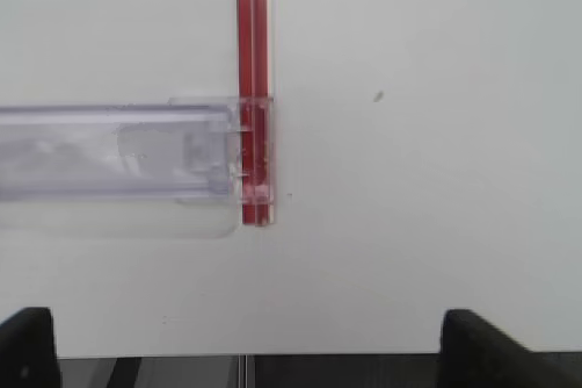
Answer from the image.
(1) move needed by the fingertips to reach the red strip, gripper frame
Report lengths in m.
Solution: right by 0.004 m, up by 0.020 m, forward by 0.099 m
